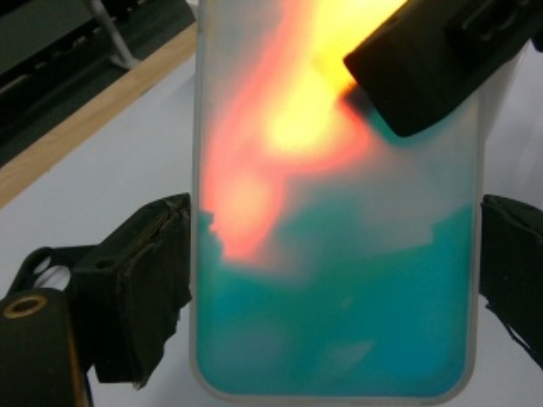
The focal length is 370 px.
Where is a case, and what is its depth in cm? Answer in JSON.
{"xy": [331, 307], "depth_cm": 8.2}
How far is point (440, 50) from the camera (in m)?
0.07
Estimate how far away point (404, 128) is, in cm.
7.7
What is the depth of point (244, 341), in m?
0.08
